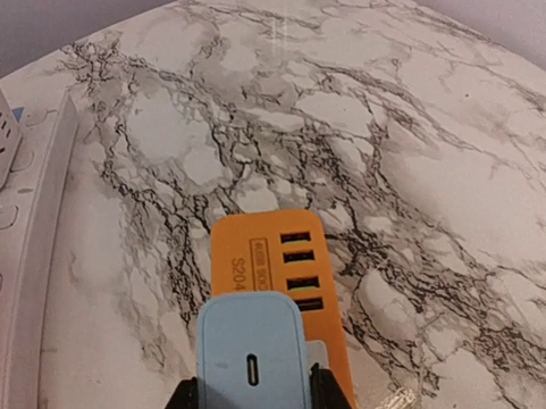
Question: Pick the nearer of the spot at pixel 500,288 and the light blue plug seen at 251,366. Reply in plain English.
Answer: The nearer one is the light blue plug seen at 251,366.

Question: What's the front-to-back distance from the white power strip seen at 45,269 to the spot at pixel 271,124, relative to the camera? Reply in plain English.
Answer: By about 8 cm.

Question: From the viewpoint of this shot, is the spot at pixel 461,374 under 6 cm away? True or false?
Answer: False

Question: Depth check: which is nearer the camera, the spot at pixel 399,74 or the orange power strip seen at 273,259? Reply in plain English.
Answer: The orange power strip seen at 273,259 is closest.

